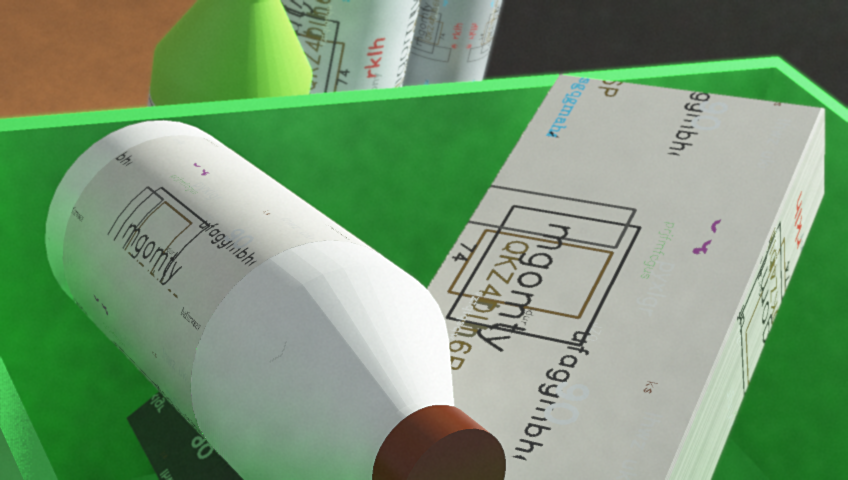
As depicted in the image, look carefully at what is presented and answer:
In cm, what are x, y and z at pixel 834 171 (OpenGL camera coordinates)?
(17.0, 2.8, -63.4)

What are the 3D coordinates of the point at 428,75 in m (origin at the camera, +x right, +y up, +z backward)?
(0.002, 0.090, -0.838)

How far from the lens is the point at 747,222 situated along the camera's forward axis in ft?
1.574

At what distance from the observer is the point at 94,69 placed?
216.3 centimetres

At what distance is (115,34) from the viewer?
2.263 meters

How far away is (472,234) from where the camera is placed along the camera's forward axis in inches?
19.58

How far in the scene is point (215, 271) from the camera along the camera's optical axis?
40.3cm

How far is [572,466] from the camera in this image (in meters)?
0.419

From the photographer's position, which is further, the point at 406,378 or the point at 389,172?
the point at 389,172

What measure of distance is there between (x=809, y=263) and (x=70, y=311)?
310 millimetres

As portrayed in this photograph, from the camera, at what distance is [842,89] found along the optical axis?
1.135m

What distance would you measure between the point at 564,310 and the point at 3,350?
0.207m

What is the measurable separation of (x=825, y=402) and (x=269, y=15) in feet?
0.941

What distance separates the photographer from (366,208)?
1.927ft

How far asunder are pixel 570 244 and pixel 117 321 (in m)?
0.144

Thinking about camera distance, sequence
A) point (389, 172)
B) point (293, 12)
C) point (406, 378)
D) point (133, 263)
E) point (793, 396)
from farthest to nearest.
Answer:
point (293, 12) > point (793, 396) > point (389, 172) > point (133, 263) > point (406, 378)

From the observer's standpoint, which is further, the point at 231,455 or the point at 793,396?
the point at 793,396
